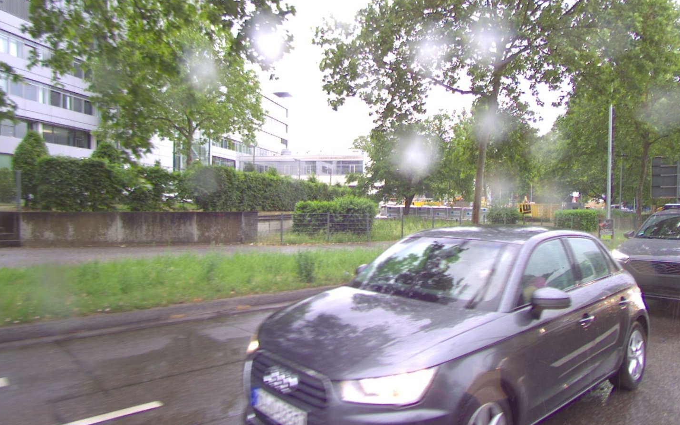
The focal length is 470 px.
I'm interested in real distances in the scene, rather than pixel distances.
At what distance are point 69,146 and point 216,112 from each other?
3360 centimetres

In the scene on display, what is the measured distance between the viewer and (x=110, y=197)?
1981cm

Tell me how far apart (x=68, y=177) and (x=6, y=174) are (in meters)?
1.72

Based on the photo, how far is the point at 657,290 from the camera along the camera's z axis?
7108 mm

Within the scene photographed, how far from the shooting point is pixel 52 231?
50.3 feet

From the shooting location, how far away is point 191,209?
66.0ft

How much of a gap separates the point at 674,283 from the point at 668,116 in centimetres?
2160

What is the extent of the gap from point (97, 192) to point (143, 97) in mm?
8737

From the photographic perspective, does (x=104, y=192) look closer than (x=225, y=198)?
Yes

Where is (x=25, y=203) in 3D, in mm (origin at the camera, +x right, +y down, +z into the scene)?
(-10901, -306, 16281)

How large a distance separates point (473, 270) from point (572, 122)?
968 inches

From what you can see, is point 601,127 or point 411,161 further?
point 411,161

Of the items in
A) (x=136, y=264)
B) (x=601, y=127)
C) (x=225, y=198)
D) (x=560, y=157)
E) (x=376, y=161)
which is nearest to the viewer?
(x=136, y=264)

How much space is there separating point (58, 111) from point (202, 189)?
39.9 metres

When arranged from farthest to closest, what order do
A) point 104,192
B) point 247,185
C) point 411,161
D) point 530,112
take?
point 411,161, point 247,185, point 530,112, point 104,192

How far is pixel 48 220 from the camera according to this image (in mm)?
15252

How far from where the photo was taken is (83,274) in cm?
895

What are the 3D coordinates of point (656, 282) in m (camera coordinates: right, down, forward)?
(4.78, 1.02, 7.17)

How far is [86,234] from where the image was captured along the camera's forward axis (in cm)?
1598

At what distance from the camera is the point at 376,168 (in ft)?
122

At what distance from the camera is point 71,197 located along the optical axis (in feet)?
51.9

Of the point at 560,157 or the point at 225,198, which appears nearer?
the point at 225,198

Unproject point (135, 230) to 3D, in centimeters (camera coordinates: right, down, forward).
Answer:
(-739, 64, 1699)
